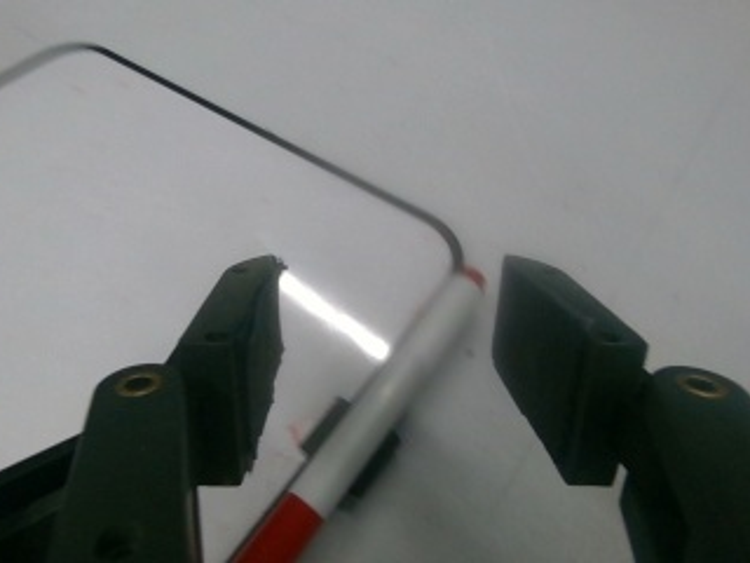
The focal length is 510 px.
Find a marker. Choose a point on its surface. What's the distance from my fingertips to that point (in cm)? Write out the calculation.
Where the fingertips would meet: at (388, 310), depth ~ 11.2 cm
Marker: at (310, 500), depth ~ 11.5 cm
Forward = object depth - fingertip depth = 11.5 - 11.2 = 0.3 cm
Right of the fingertips ~ -1.7 cm
Down from the fingertips ~ 4.3 cm
Straight-line distance = sqrt(forward**2 + right**2 + down**2) = sqrt(0.3**2 + (-1.7)**2 + 4.3**2) = 4.6 cm
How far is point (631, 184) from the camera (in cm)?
17.5
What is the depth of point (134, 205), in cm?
16.8
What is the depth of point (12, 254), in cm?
15.8
